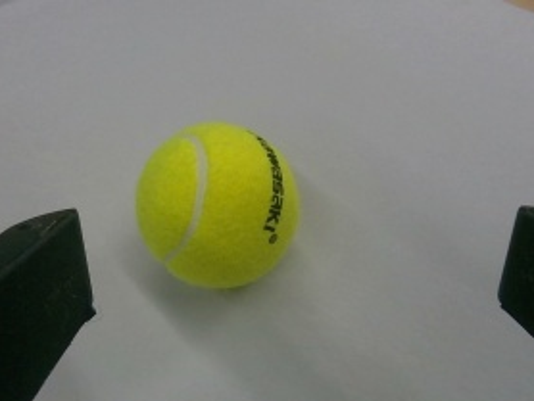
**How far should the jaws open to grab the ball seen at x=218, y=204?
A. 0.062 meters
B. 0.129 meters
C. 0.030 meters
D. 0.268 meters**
A.

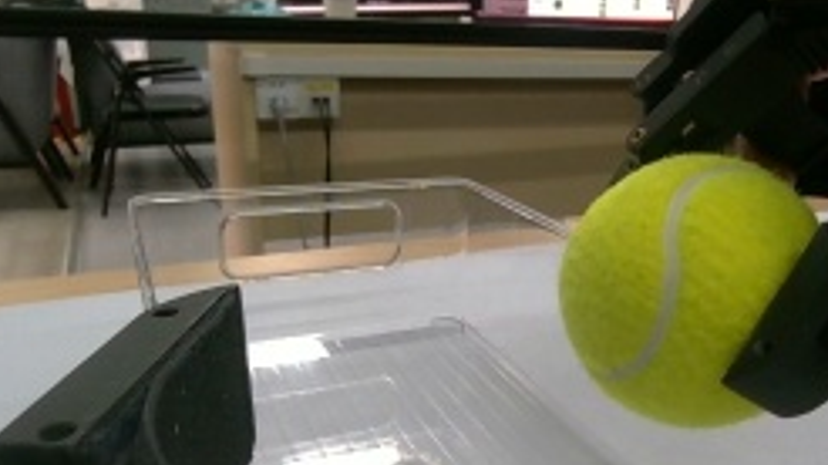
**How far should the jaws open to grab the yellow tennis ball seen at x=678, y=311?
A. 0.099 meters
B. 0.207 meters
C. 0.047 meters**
C.

